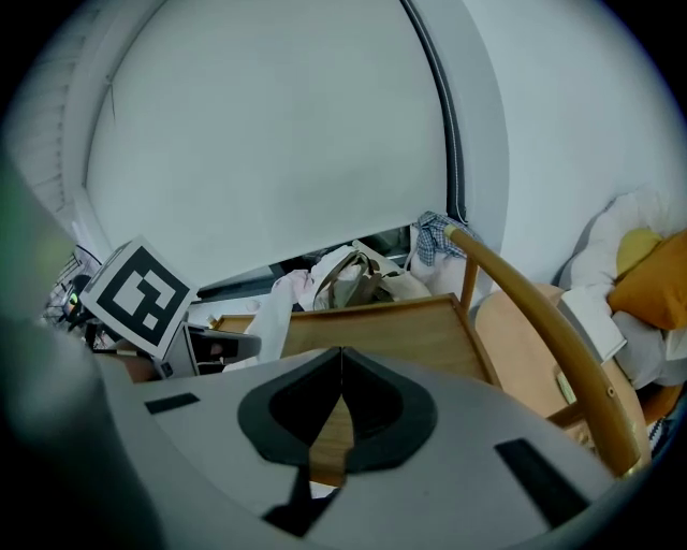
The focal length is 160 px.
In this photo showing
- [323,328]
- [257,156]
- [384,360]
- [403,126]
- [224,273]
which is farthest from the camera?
[224,273]

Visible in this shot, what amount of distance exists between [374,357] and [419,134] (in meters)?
0.70

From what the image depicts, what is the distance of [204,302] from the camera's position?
1.17 metres

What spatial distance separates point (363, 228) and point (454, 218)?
15.62 inches

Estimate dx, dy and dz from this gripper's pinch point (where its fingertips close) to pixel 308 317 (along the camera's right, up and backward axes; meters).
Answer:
(-0.077, -0.052, -0.250)

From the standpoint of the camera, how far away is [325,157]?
509 mm

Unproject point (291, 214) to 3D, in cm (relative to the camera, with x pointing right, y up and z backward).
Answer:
(-22.5, 23.9, -63.6)

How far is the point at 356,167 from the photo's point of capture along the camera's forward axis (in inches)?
20.99

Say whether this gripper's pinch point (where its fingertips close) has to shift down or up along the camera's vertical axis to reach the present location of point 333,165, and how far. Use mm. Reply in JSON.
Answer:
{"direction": "up", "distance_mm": 438}

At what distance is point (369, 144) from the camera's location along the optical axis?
1.580 feet

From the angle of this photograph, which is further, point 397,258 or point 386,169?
point 397,258

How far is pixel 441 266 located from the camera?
1.671ft

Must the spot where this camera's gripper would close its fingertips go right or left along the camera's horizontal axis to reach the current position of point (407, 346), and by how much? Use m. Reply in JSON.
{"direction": "right", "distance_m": 0.108}

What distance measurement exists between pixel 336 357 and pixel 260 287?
1091 millimetres

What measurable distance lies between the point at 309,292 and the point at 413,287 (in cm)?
40.5

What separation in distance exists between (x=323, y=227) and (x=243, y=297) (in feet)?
2.77

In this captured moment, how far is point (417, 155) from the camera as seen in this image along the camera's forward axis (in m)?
0.50

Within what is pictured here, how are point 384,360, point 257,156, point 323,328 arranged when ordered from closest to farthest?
point 384,360
point 323,328
point 257,156

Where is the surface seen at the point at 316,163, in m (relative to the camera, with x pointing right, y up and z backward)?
(-0.107, 0.393, -0.522)

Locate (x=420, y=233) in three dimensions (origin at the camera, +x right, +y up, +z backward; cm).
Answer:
(28.5, 14.5, -57.8)

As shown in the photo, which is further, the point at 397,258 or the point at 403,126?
the point at 397,258

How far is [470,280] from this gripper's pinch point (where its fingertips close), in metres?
0.24

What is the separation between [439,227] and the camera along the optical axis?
0.50 meters

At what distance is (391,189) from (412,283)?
379 millimetres

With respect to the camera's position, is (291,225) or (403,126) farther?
(291,225)

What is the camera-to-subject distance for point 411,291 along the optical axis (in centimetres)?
47.4

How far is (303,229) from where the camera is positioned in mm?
679
